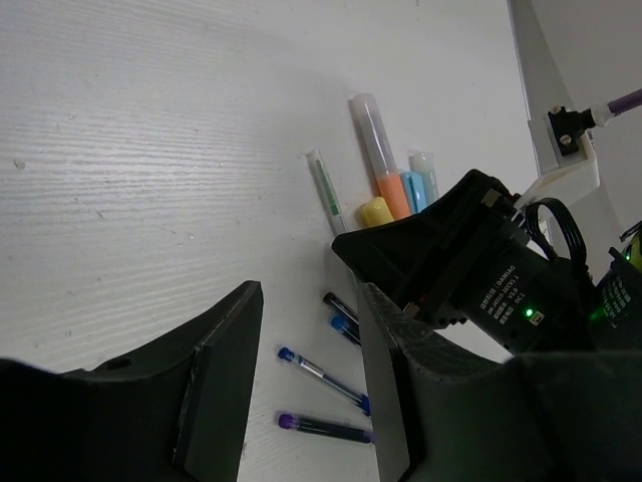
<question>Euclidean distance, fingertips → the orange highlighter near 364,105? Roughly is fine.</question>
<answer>24 cm</answer>
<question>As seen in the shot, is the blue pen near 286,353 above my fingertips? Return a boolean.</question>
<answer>false</answer>
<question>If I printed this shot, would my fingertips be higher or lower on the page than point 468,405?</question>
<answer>higher</answer>
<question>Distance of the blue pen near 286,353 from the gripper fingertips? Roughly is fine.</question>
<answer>13 cm</answer>
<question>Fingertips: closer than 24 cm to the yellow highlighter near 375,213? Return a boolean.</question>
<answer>true</answer>
